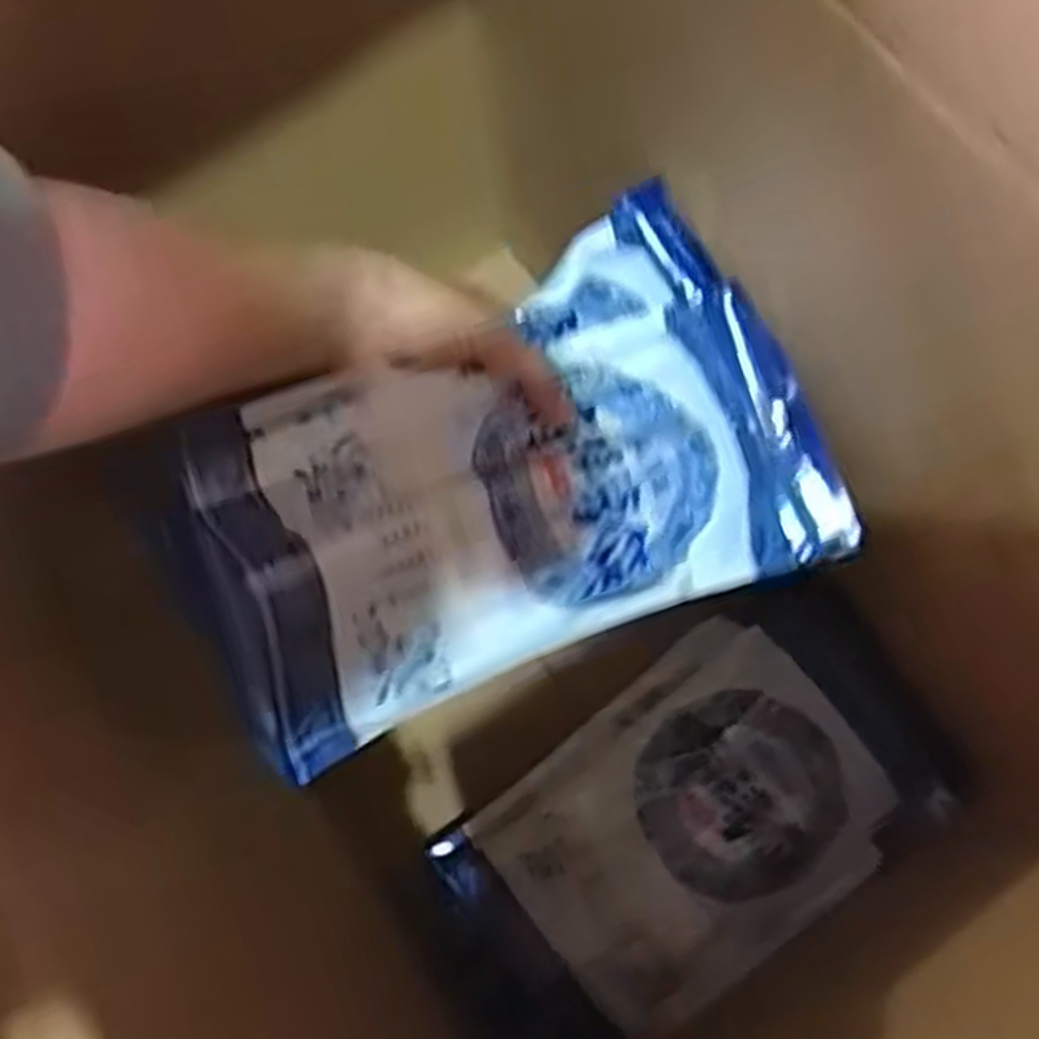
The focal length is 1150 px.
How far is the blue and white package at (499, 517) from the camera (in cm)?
53.0
